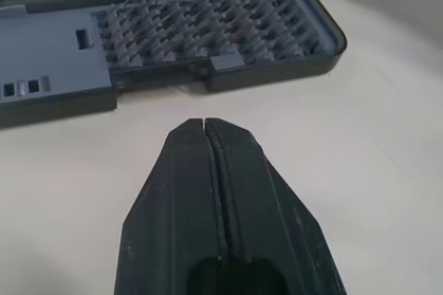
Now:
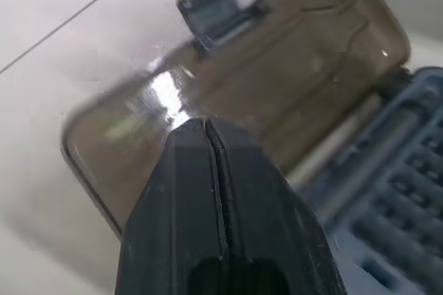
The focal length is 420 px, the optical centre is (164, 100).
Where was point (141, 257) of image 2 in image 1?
on the gripper
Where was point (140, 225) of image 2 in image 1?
on the gripper
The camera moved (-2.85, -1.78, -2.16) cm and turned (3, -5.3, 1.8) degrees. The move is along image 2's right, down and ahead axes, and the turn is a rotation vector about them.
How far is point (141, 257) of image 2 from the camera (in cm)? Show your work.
Match in image 1: it moves with the camera, so can't triangulate
Depth ≈ 5.9 cm
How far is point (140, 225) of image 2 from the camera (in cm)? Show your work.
Match in image 1: it moves with the camera, so can't triangulate
Depth ≈ 6.5 cm
